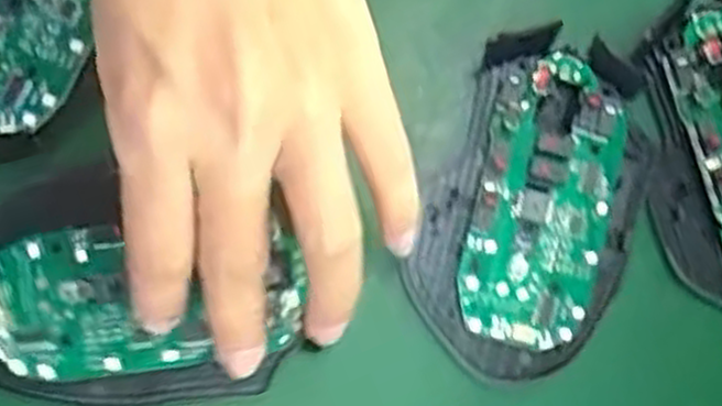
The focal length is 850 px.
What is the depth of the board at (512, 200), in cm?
28.2
